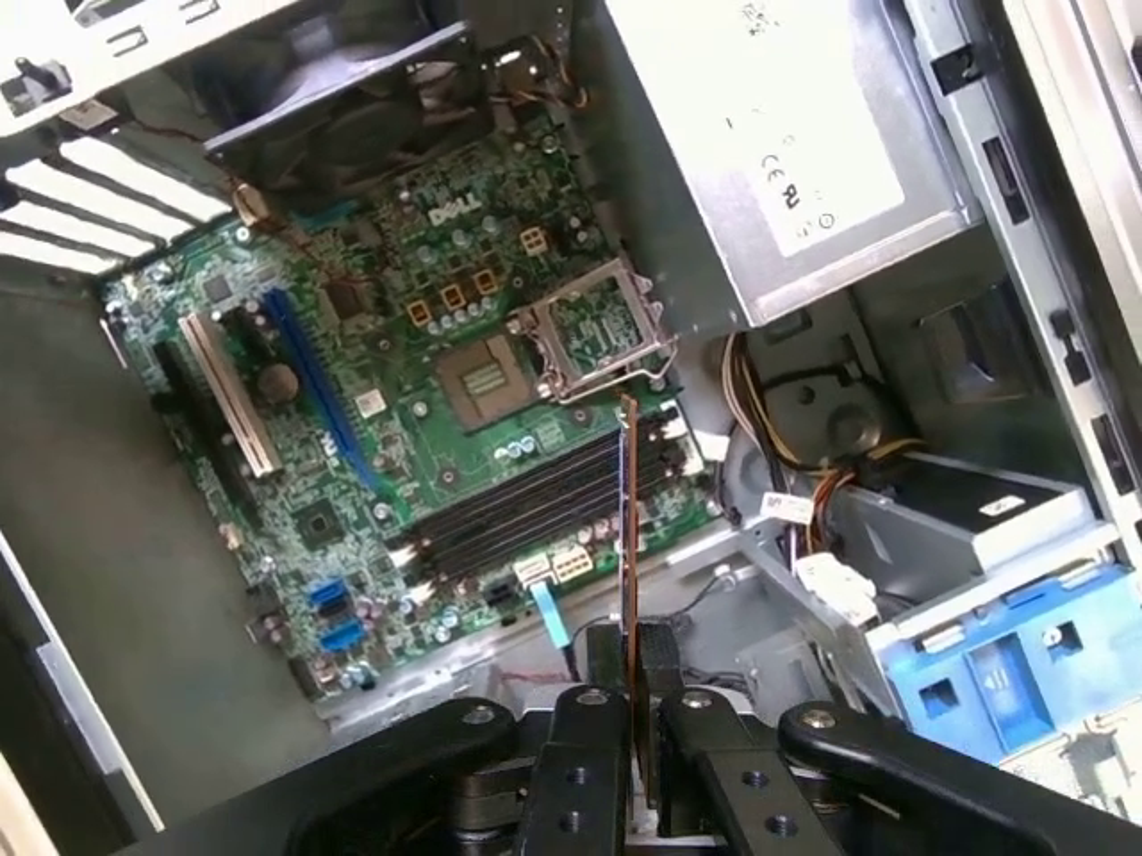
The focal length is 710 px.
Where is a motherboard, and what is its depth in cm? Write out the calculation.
Pixel: (386, 375)
Endpoints: (205, 497), (649, 291)
Span in pixels = √((649 - 205)² + (497 - 291)²) = 489 px
Real span ≈ 24.8 cm
Distance = focal length × real span / span in pixels = 710 × 24.8 / 489 = 36.0 cm
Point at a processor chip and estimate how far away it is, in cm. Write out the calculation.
Pixel: (482, 375)
Endpoints: (467, 347), (503, 418)
Span in pixels = √((503 - 467)² + (418 - 347)²) = 80 px
Real span ≈ 4.1 cm
Distance = focal length × real span / span in pixels = 710 × 4.1 / 80 = 36.4 cm
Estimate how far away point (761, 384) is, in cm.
36.5
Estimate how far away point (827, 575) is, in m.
0.263
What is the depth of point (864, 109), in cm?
21.7
